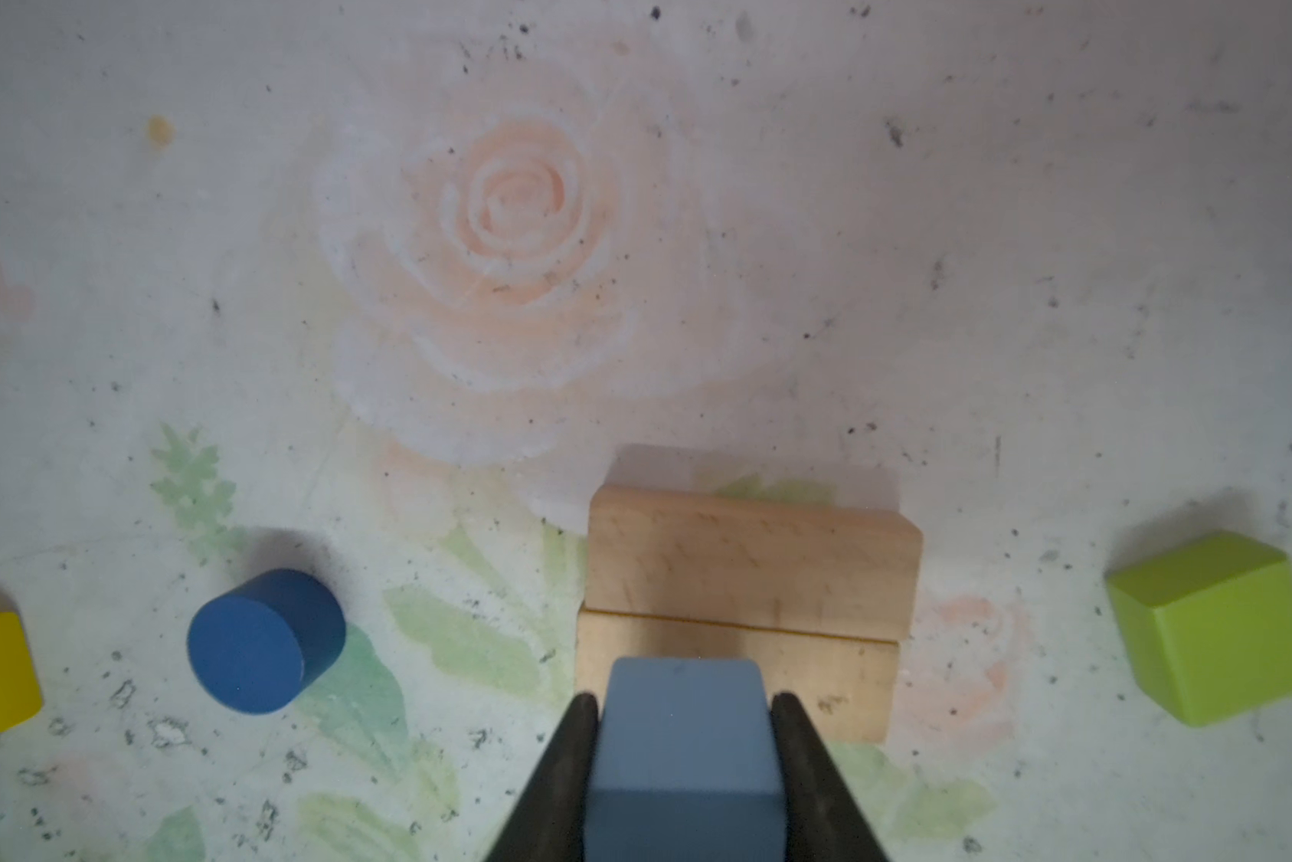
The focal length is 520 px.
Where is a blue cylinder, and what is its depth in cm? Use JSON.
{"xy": [263, 642], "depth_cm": 12.4}
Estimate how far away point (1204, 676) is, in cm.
11.5
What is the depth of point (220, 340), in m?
0.129
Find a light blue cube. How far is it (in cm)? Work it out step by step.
Position in the image: (681, 738)
Endpoints: (593, 759), (780, 759)
Size in pixels = 780 - 593 = 187 px
Real size ≈ 2.9 cm
Depth = focal length * real size / size in pixels = 520 * 2.9 / 187 = 8.1 cm
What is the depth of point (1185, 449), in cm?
12.2
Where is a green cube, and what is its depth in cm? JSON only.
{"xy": [1213, 627], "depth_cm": 11.3}
